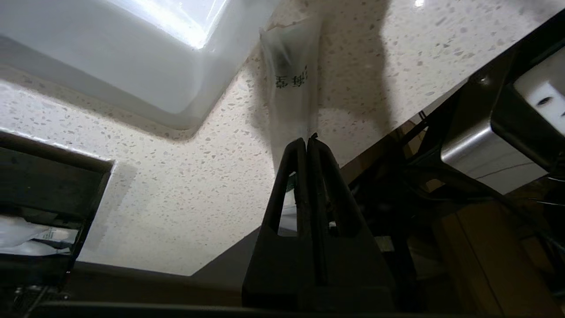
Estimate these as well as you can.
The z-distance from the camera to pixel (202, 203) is 30 cm.
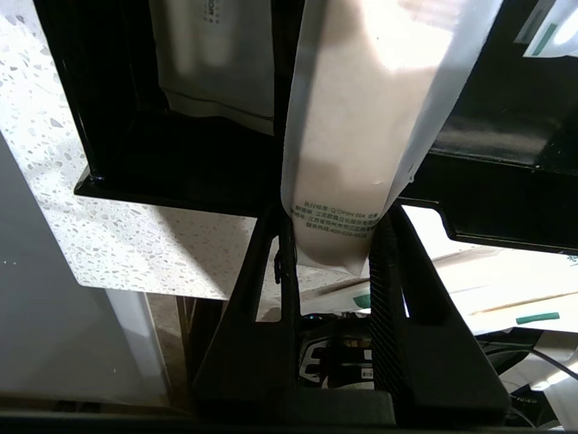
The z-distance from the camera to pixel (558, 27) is 12 cm.
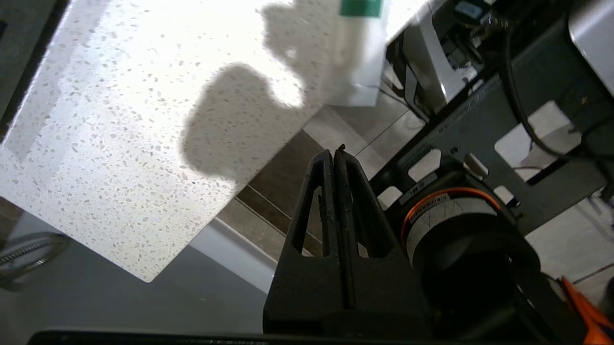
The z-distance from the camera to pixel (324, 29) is 21 cm.
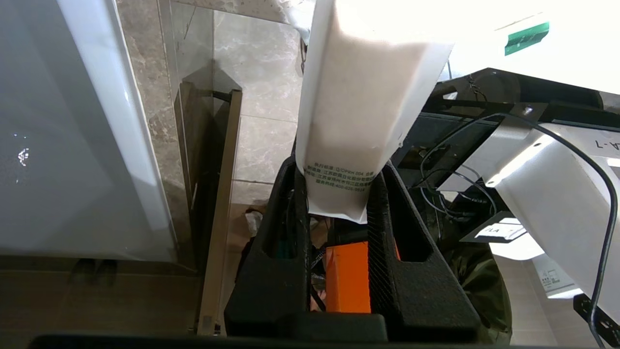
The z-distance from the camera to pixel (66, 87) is 47 cm.
